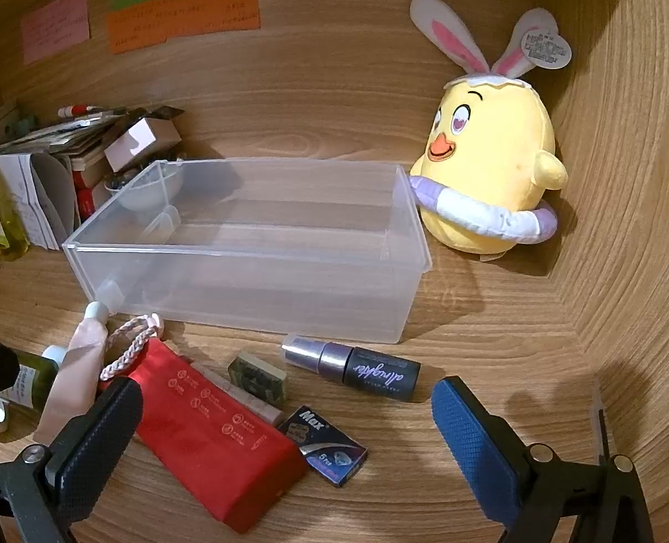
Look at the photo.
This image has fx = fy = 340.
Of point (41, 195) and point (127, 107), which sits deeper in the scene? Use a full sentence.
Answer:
Of point (41, 195) and point (127, 107), the more remote from the camera is point (127, 107).
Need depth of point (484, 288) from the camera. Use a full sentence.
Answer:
Point (484, 288) has a depth from the camera of 29.6 centimetres.
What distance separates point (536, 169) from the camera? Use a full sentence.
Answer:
Along the camera's viewing axis, point (536, 169) is 22.5 centimetres out.
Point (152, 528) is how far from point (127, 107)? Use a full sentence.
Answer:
From point (127, 107) to point (152, 528) it is 47.1 centimetres.
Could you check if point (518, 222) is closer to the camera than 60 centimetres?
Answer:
Yes
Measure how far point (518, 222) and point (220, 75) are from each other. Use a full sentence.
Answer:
A string stretched from point (518, 222) to point (220, 75) would measure 35.4 centimetres.
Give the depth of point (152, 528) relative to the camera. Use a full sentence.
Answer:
The depth at point (152, 528) is 12.5 centimetres.
